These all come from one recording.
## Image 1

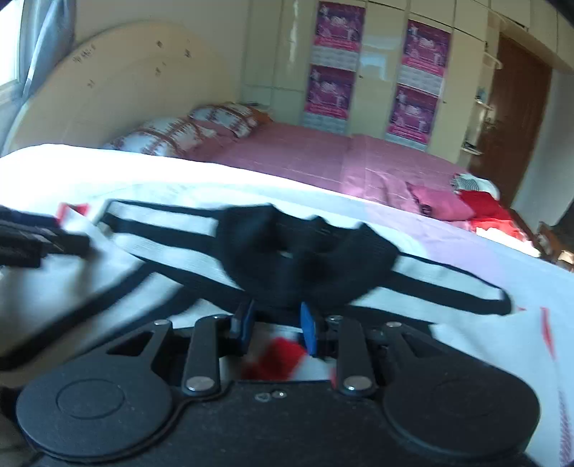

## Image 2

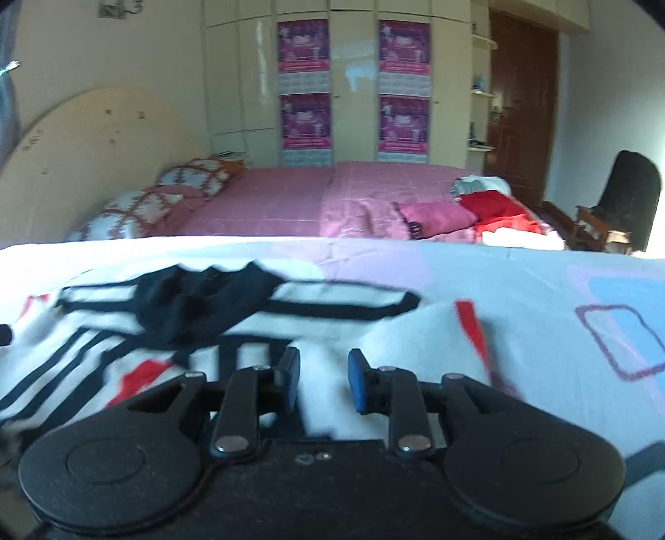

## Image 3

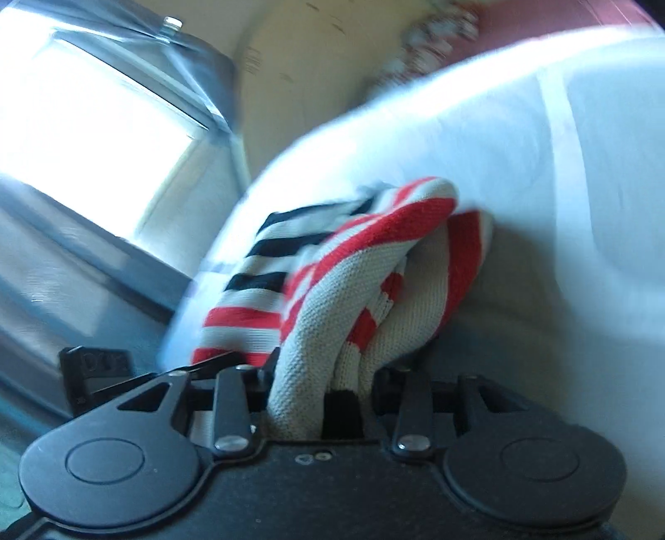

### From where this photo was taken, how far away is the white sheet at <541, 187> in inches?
6.0

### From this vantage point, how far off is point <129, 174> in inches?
34.7

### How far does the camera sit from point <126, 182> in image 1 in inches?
11.3

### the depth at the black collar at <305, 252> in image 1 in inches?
7.9

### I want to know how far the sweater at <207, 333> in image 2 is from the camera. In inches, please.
9.3

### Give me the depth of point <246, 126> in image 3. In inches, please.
36.1

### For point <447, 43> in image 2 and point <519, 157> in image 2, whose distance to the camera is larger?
point <519, 157> in image 2

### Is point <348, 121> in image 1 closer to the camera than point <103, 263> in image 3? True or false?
false

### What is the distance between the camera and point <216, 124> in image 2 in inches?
85.1

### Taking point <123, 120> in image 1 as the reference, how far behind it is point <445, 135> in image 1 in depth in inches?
36.8

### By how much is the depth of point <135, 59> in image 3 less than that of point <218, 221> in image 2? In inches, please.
18.7

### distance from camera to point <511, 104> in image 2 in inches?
87.5

